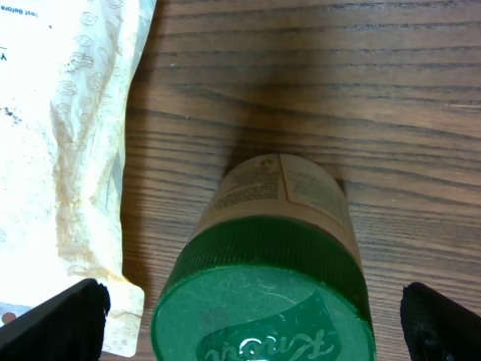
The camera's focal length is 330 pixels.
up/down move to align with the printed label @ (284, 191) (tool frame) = up by 0.020 metres
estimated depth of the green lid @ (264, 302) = 0.084 metres
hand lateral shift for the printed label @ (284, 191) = right by 0.008 metres
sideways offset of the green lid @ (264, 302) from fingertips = right by 0.001 metres
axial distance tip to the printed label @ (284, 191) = 0.030 metres
